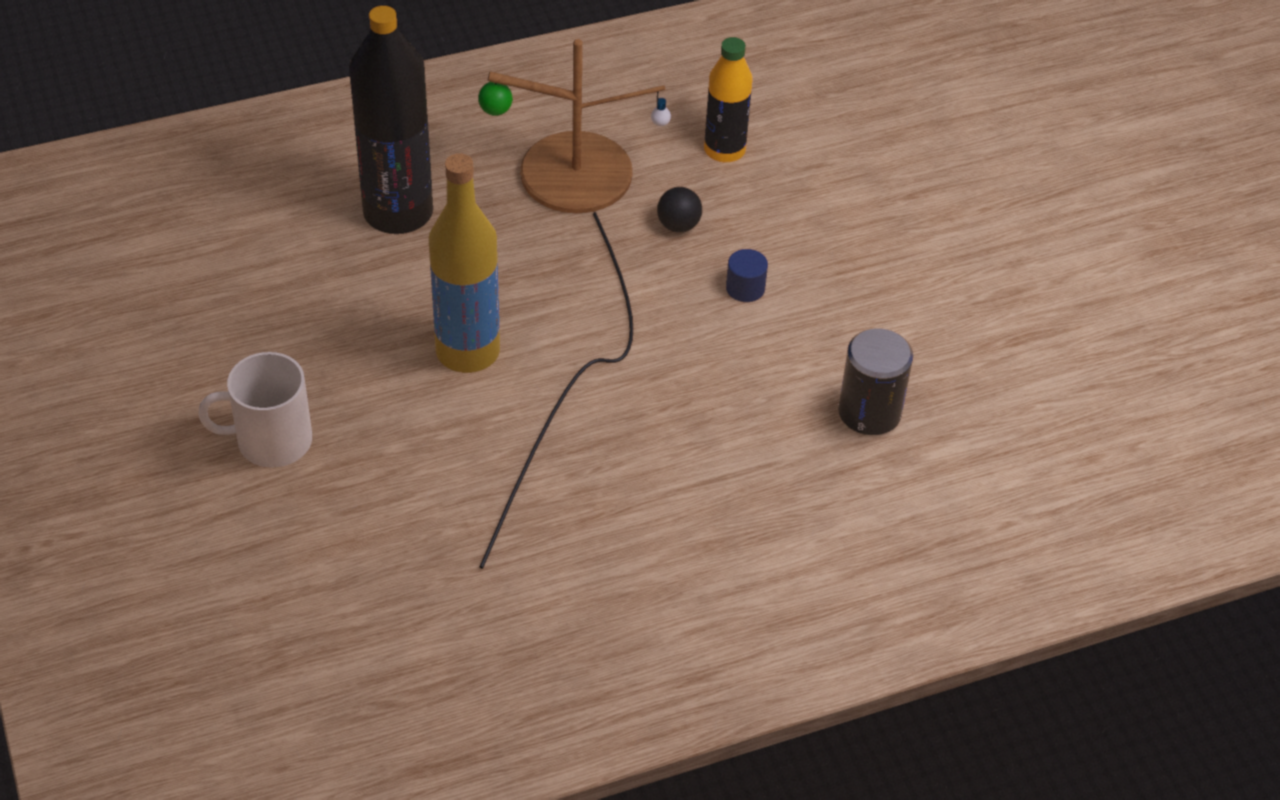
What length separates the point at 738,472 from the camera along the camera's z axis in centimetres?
241.0

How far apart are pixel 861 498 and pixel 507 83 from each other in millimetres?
669

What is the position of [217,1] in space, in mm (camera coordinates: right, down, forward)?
(-825, -778, 4165)

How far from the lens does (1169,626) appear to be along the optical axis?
3286mm

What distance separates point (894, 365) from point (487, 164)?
2.112 ft

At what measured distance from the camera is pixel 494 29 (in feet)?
13.570

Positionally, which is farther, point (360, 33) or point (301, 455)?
point (360, 33)

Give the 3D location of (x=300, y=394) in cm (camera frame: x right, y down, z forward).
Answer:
(-37.2, -0.6, 233.8)

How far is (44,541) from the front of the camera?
7.609ft

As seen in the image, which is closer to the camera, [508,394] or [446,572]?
[446,572]

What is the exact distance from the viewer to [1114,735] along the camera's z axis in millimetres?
3158

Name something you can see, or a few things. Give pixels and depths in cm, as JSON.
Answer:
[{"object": "mug", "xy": [259, 425], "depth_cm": 233.7}]

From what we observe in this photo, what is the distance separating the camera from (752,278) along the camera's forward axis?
2.544 meters

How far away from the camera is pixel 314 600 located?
2.280 metres

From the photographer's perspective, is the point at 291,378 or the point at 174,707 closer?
the point at 174,707

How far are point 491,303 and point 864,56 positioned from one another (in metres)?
0.741

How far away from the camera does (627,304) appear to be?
100.90 inches

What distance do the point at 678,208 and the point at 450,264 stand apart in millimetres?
370
